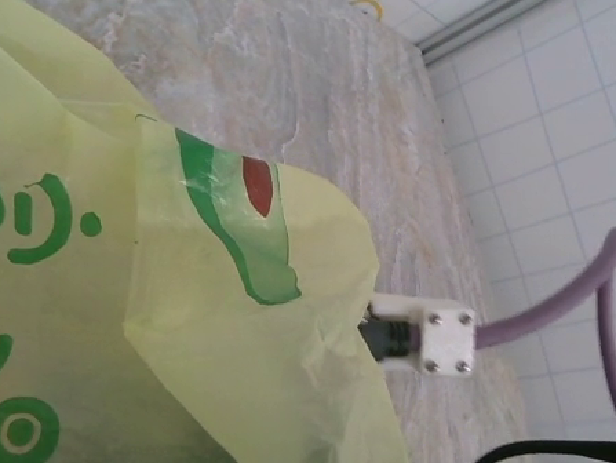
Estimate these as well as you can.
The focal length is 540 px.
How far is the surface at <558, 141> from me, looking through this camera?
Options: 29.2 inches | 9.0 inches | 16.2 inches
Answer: 29.2 inches
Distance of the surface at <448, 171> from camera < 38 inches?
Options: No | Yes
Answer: Yes
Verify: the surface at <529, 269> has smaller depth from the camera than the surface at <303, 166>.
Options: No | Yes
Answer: No
